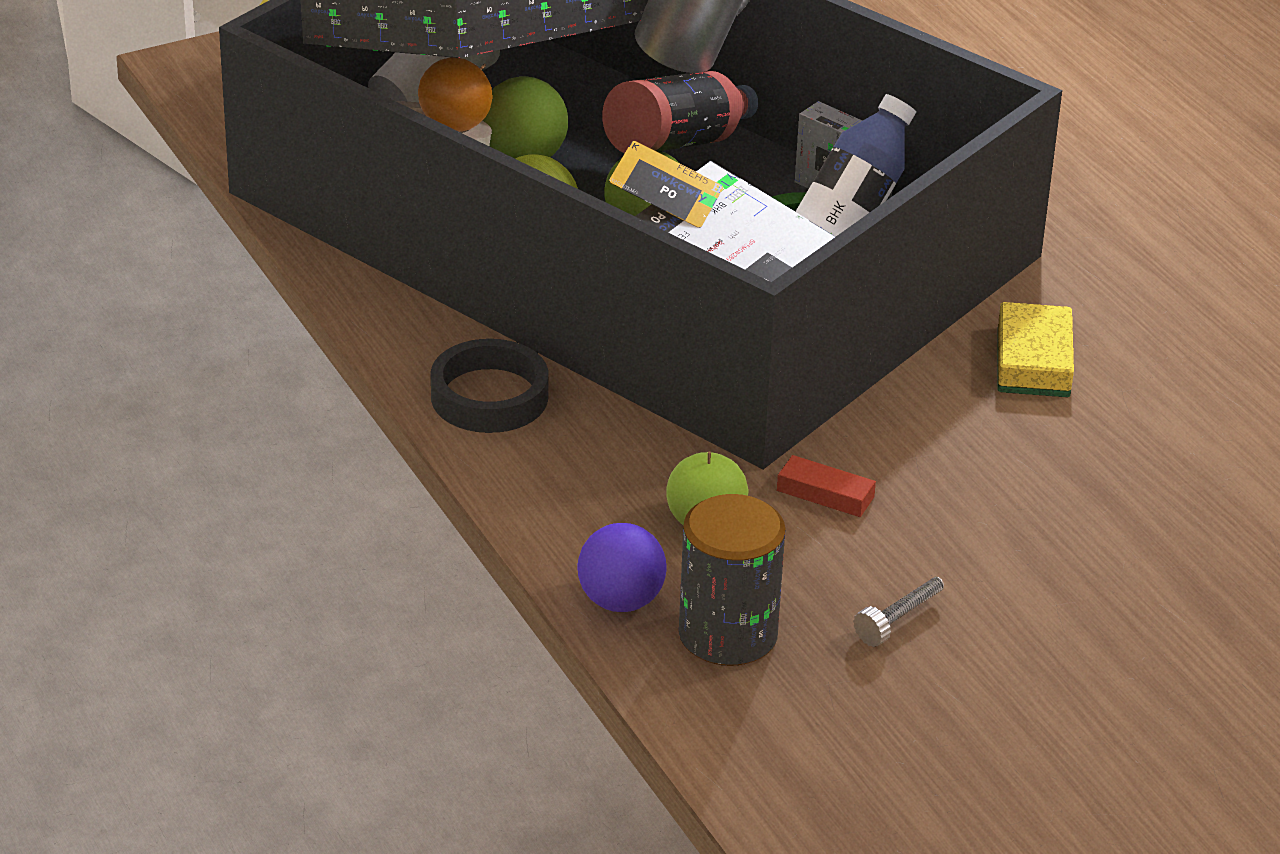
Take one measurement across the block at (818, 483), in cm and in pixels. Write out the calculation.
Actual span ≈ 7.6 cm
Edges: (780, 471), (871, 500)
Span in the image = √((871 - 780)² + (500 - 471)²) = 96 px
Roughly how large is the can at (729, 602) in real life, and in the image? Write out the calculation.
Actual span ≈ 12.7 cm
Edges: (727, 665), (735, 494)
Span in the image = √((735 - 727)² + (665 - 494)²) = 171 px
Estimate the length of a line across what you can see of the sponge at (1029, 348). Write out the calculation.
Actual span ≈ 6.1 cm
Edges: (998, 348), (1072, 350)
Span in the image = √((1072 - 998)² + (350 - 348)²) = 74 px
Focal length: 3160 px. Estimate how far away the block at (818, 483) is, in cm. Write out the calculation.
Distance from the camera = focal length · actual span / span in the image = 3160 · 7.6 / 96 = 250.2 cm
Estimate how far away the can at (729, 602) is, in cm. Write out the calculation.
Distance from the camera = focal length · actual span / span in the image = 3160 · 12.7 / 171 = 234.7 cm
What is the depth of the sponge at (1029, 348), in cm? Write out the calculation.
Distance from the camera = focal length · actual span / span in the image = 3160 · 6.1 / 74 = 260.5 cm
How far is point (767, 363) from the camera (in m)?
2.454
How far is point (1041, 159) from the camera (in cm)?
268.5
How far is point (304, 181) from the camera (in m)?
2.730
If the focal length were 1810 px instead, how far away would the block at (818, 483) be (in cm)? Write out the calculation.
Distance from the camera = focal length · actual span / span in the image = 1810 · 7.6 / 96 = 143.3 cm
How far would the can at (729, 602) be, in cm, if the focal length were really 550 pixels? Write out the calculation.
Distance from the camera = focal length · actual span / span in the image = 550 · 12.7 / 171 = 40.8 cm
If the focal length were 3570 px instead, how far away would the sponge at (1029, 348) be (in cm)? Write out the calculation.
Distance from the camera = focal length · actual span / span in the image = 3570 · 6.1 / 74 = 294.3 cm
